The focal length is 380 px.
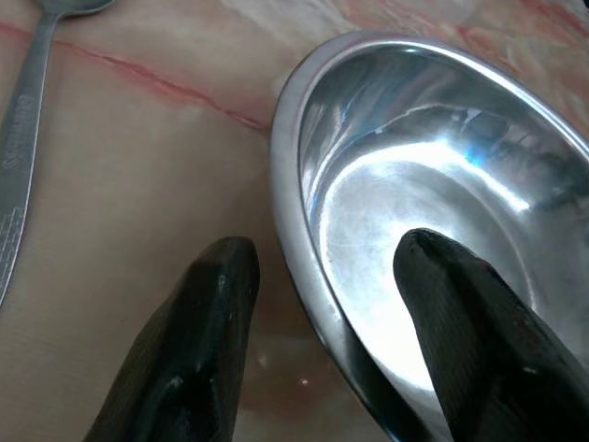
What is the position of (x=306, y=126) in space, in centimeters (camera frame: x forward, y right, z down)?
(12.6, 0.4, -3.1)

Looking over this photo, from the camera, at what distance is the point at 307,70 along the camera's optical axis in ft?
0.38

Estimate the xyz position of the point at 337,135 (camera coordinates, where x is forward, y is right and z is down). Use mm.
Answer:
(148, 17, -33)

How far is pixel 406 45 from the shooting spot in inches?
5.50

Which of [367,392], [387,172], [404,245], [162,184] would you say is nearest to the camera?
[367,392]

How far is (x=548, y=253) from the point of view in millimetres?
171

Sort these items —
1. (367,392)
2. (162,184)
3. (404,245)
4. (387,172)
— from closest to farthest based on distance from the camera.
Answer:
1. (367,392)
2. (404,245)
3. (162,184)
4. (387,172)

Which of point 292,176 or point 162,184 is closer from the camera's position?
point 292,176

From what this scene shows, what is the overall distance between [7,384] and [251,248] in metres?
0.07

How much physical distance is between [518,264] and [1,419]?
193 millimetres

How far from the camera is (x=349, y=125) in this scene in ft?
0.49

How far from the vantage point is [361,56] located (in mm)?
131

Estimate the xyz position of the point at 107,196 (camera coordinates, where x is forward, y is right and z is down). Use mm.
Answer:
(120, -59, -8)

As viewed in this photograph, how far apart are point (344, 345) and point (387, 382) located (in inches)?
0.43

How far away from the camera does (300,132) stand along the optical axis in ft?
0.33

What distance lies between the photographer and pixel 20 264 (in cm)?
10.1

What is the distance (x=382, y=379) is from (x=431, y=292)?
0.02m

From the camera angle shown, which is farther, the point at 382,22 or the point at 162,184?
the point at 382,22

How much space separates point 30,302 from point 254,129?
9.8cm

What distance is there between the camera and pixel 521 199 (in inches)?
6.97

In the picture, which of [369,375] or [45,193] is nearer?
[369,375]

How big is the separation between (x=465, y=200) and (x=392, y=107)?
0.191 ft

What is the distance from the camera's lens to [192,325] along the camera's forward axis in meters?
0.06
